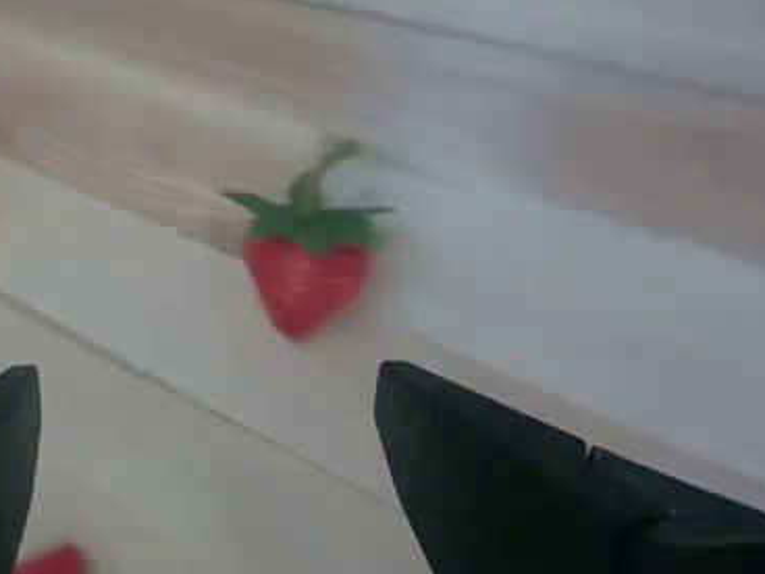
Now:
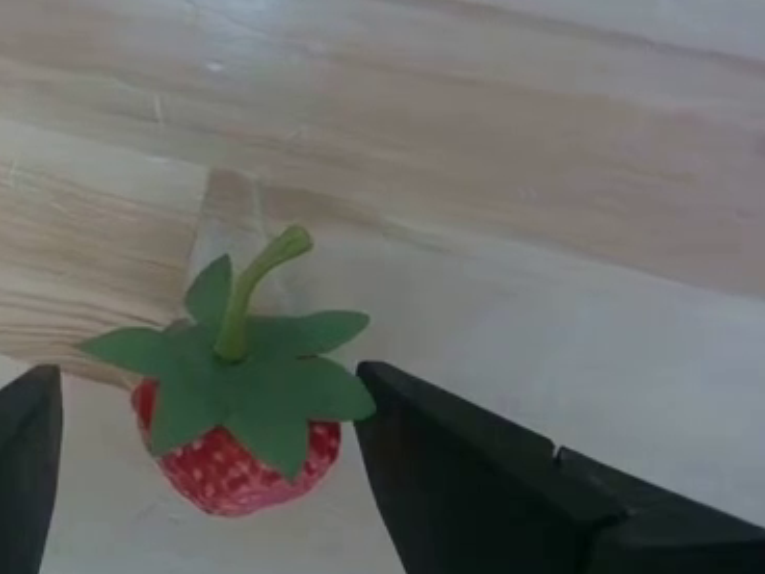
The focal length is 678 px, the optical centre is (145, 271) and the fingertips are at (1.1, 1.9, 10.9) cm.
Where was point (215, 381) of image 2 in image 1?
[296, 229]
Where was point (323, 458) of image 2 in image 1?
[353, 275]
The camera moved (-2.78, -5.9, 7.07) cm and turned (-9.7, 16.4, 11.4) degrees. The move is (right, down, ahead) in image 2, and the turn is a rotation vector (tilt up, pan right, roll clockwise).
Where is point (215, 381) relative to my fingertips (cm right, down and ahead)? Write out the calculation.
Same point in image 1: (296, 229)
Lens distortion: small
Corrected for the turn = (296, 229) rotated by (9.7, -16.4, -11.4) degrees = (79, 103)
Disparity in y = 103 - 381 = -278 px
Pixels from centre = 103 - 271 = -168 px
Depth = (focal length * move down - pixels from centre * move ahead) / disparity = (678 * (-5.9) - (-168) * 7.07) / (-278) = (-4000.2 - (-1187.76)) / (-278) = -2812.44 / (-278) = 10.1 cm
Right of the camera = (x - centre x) * depth / focal length = (215 - 145) * 10.1 / 678 = 1.0 cm
Down from the camera = (y - centre y) * depth / focal length = (381 - 271) * 10.1 / 678 = 1.6 cm
From the fingertips = (right, down, depth) - fingertips = (1.0, 1.6, 10.1) - (1.1, 1.9, 10.9) = (-0.1, -0.3, -0.8) cm
Is that point where the fingertips would close? yes
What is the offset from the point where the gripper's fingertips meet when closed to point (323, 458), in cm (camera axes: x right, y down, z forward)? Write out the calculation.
Same point in image 1: (353, 275)
Lens distortion: small
Corrected for the turn = (353, 275) rotated by (9.7, -16.4, -11.4) degrees = (141, 140)
Disparity in y = 140 - 458 = -318 px
Pixels from centre = 140 - 271 = -131 px
Depth = (focal length * move down - pixels from centre * move ahead) / disparity = (678 * (-5.9) - (-131) * 7.07) / (-318) = (-4000.2 - (-926.17)) / (-318) = -3074.03 / (-318) = 9.7 cm
Right of the camera = (x - centre x) * depth / focal length = (323 - 145) * 9.7 / 678 = 2.5 cm
Down from the camera = (y - centre y) * depth / focal length = (458 - 271) * 9.7 / 678 = 2.7 cm
From the fingertips = (right, down, depth) - fingertips = (2.5, 2.7, 9.7) - (1.1, 1.9, 10.9) = (1.4, 0.8, -1.2) cm
Is that point where the fingertips would close? yes
